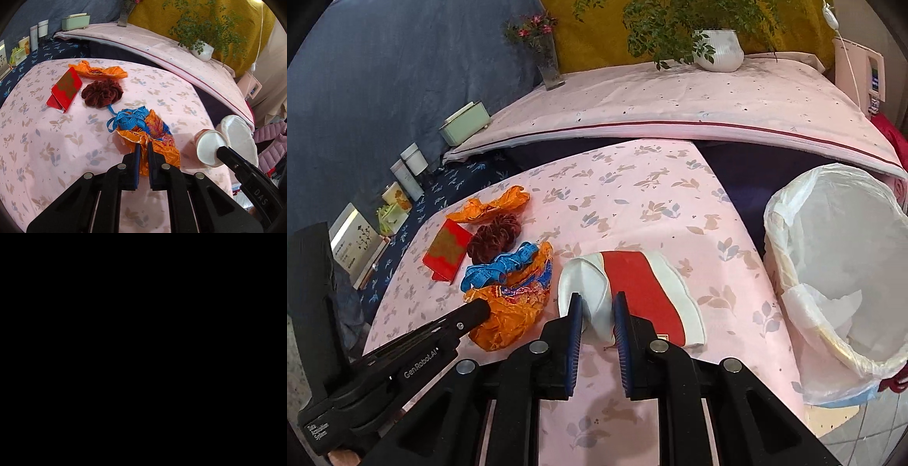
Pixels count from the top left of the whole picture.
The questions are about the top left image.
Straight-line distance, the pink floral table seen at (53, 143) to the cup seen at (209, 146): 24.8 cm.
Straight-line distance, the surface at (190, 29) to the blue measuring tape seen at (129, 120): 69.9 cm.
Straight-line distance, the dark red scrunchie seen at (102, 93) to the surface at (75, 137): 10.2 cm.
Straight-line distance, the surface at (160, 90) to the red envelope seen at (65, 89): 24.1 cm.
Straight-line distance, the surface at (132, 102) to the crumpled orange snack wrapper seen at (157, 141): 13.1 cm.
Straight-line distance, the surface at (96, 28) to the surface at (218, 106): 89.0 cm.
